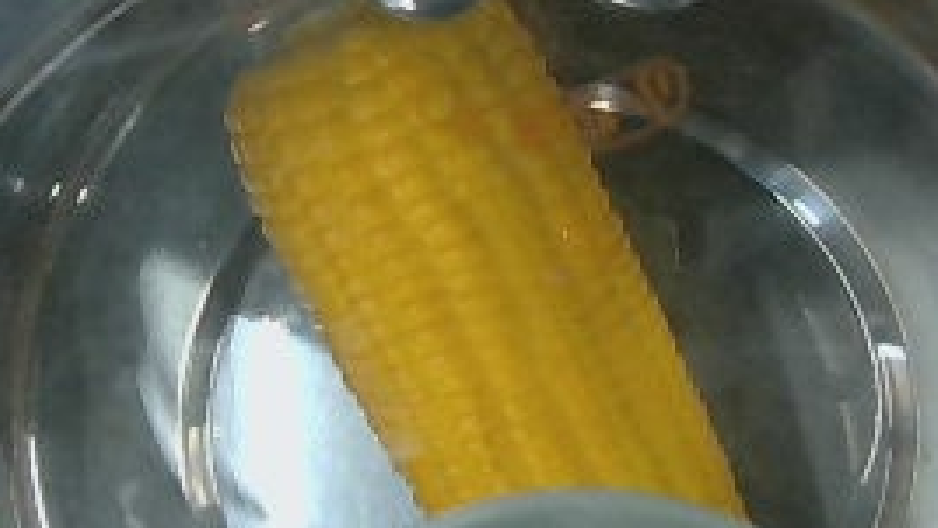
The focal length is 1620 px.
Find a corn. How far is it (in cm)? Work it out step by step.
Location: (418, 166)
Edge pixels: (333, 354), (621, 225)
Size in pixels = √((621 - 333)² + (354 - 225)²) = 316 px
Actual size ≈ 4.9 cm
Distance from the camera = focal length × actual size / size in pixels = 1620 × 4.9 / 316 = 25.1 cm
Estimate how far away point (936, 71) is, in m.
0.257
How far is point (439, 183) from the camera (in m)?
0.235
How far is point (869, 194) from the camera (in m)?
0.281
